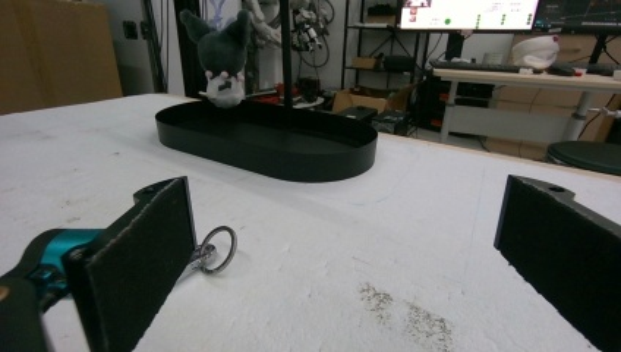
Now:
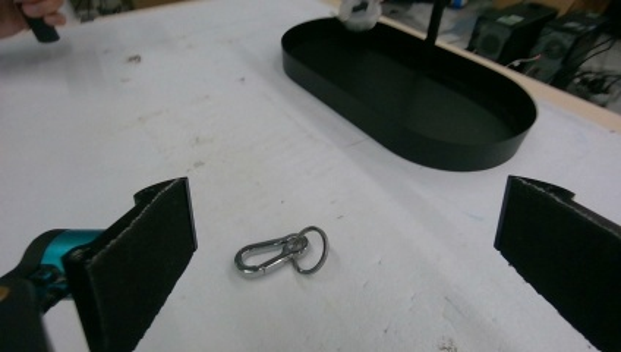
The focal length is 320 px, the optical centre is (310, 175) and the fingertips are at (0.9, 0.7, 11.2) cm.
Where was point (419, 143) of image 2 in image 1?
[299, 161]
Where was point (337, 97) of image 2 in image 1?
[219, 147]
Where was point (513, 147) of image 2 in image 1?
[370, 154]
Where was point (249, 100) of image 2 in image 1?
[128, 166]
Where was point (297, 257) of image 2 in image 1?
[205, 262]
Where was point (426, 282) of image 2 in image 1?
[334, 251]
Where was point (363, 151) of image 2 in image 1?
[252, 182]
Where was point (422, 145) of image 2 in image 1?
[302, 163]
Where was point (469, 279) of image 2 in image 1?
[367, 241]
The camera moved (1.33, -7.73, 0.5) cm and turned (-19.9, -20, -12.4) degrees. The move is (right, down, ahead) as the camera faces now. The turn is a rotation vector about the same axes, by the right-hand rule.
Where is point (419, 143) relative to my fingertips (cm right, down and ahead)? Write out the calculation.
Match in image 1: (299, 161)
Lens distortion: small
With the camera's turn undone = (299, 161) rotated by (19.9, 20, 12.4) degrees = (436, 50)
Disparity in y = 50 - 143 = -93 px
Pixels from centre = 50 - 175 = -125 px
Depth = (focal length × move down - pixels from centre × move ahead) / disparity = (320 × (-7.73) - (-125) × 0.5) / (-93) = (-2473.6 - (-62.5)) / (-93) = -2411.1 / (-93) = 25.9 cm
Right of the camera = (x - centre x) × depth / focal length = (419 - 310) × 25.9 / 320 = 8.8 cm
Down from the camera = (y - centre y) × depth / focal length = (143 - 175) × 25.9 / 320 = -2.6 cm
From the fingertips = (right, down, depth) - fingertips = (8.8, -2.6, 25.9) - (0.9, 0.7, 11.2) = (7.9, -3.3, 14.7) cm
Between the fingers? no
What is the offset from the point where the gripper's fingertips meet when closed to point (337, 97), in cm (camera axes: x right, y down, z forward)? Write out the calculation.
Match in image 1: (219, 147)
Lens distortion: small
With the camera's turn undone = (219, 147) rotated by (19.9, 20, 12.4) degrees = (351, 21)
Disparity in y = 21 - 97 = -76 px
Pixels from centre = 21 - 175 = -154 px
Depth = (focal length × move down - pixels from centre × move ahead) / disparity = (320 × (-7.73) - (-154) × 0.5) / (-76) = (-2473.6 - (-77)) / (-76) = -2396.6 / (-76) = 31.5 cm
Right of the camera = (x - centre x) × depth / focal length = (337 - 310) × 31.5 / 320 = 2.7 cm
Down from the camera = (y - centre y) × depth / focal length = (97 - 175) × 31.5 / 320 = -7.7 cm
From the fingertips = (right, down, depth) - fingertips = (2.7, -7.7, 31.5) - (0.9, 0.7, 11.2) = (1.8, -8.4, 20.3) cm
Between the fingers? no
